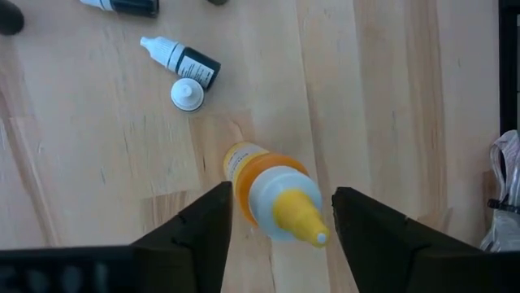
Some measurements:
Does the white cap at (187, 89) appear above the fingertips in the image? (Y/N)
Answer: Y.
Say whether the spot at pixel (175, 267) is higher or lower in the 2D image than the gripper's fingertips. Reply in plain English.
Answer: In the 2D image, the spot at pixel (175, 267) appears lower than the gripper's fingertips.
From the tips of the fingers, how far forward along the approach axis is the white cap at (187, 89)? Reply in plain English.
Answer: The approach depth from the fingertips to the white cap at (187, 89) is about 1.7 inches.
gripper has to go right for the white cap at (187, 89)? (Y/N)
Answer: N
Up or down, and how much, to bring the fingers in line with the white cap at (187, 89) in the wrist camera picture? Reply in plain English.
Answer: Measured in the wrist cam image, the white cap at (187, 89)'s vertical distance from the end effector's aim line is 1.5 inches up.
